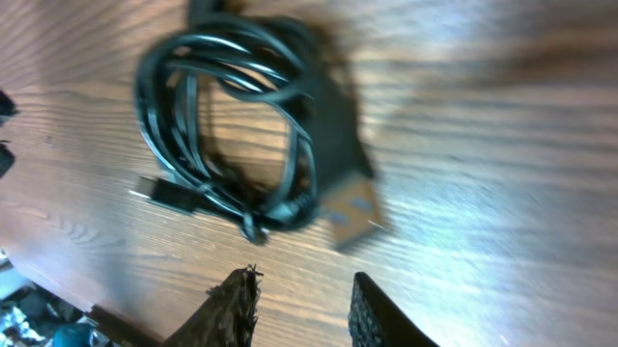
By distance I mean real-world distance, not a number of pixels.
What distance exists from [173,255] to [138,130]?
0.423 feet

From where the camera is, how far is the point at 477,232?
0.438ft

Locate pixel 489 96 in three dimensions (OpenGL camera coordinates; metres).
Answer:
(0.063, 0.026, -0.108)

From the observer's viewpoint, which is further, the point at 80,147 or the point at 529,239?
the point at 80,147

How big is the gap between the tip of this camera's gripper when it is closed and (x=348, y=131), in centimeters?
6.4

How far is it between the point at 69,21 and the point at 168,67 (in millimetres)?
123

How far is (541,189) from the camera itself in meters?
0.114

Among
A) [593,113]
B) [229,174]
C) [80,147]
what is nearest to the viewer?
[593,113]

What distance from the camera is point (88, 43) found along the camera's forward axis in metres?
0.202

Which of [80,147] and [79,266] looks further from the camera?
[79,266]

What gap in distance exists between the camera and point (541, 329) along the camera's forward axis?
141 mm

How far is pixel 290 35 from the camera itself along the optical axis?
11.7 cm

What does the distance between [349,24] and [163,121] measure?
104 mm

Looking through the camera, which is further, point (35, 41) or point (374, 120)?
point (35, 41)

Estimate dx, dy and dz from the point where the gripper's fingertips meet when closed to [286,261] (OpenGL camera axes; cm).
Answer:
(-1.3, -2.5, -11.5)

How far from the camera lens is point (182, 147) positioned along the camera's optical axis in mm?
174

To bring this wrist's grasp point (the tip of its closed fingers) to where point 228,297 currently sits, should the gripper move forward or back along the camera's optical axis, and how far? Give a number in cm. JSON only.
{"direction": "back", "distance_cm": 2.3}

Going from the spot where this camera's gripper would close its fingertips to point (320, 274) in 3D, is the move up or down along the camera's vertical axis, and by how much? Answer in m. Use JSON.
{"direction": "down", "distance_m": 0.030}

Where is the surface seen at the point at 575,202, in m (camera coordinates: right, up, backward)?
(0.096, -0.011, -0.110)

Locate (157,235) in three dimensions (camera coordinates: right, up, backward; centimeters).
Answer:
(-13.6, -5.8, -28.5)

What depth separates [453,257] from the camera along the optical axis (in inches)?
5.73

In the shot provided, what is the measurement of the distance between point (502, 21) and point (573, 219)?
76 millimetres

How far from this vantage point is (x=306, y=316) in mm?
229

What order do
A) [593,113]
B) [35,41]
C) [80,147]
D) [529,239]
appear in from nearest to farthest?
[593,113] → [529,239] → [35,41] → [80,147]

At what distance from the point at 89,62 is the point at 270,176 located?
0.152 metres

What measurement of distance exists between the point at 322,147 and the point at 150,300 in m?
0.370

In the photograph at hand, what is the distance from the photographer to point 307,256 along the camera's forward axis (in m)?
0.196
